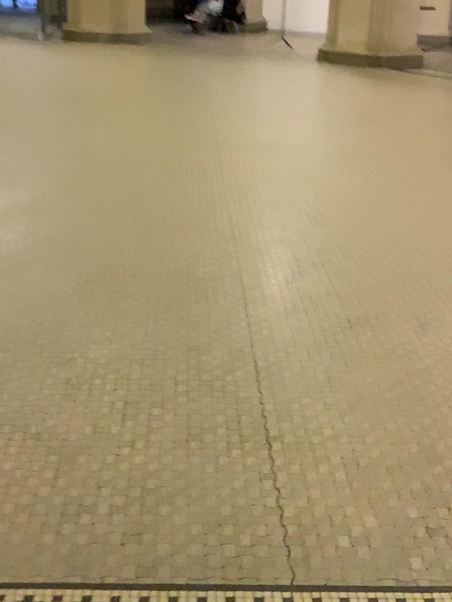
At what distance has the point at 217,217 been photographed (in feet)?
15.6

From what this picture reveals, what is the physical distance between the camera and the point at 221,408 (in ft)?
9.42

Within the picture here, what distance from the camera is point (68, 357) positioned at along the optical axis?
316cm

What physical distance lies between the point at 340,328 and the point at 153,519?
1412 millimetres

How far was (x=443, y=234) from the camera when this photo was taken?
4.64 meters

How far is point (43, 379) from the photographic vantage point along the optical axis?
3.00 meters

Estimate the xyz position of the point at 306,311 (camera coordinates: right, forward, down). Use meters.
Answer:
(0.32, 3.65, 0.04)

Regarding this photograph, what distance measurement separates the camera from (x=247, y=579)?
212 centimetres

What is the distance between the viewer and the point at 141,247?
4.28m

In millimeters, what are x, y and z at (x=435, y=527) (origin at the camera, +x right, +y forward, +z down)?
(512, 2320, 553)

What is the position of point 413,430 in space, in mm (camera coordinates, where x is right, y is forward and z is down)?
(559, 2784, 382)

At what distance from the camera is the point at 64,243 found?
4292mm

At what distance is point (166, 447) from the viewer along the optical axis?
2643 millimetres
